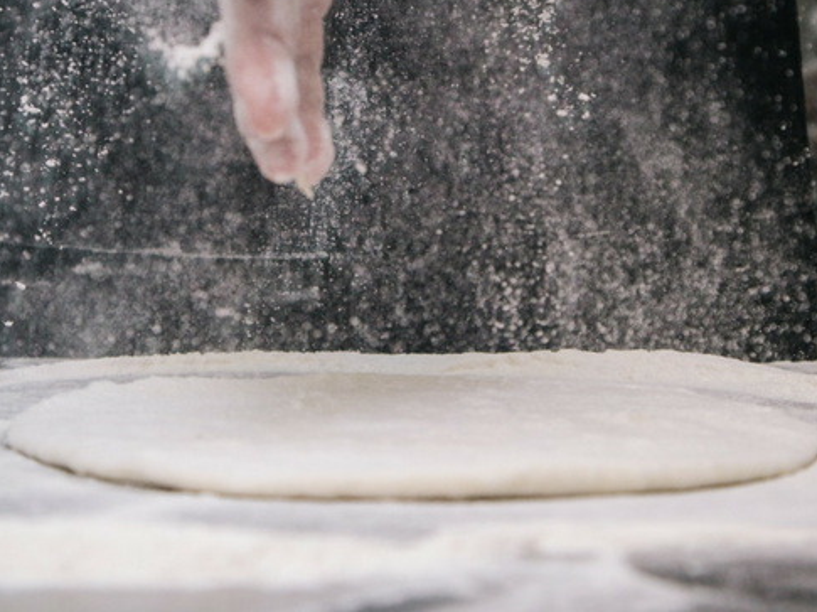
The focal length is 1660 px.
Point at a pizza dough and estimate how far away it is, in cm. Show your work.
Position in the image: (425, 427)
Edge pixels: (7, 434), (816, 434)
Size in the image = 816 - 7 = 809 px
Actual size ≈ 29.0 cm
Depth = focal length * actual size / size in the image = 1660 * 29.0 / 809 = 59.5 cm
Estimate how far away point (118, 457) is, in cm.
55.0
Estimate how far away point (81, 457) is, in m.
0.560
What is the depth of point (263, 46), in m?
0.569
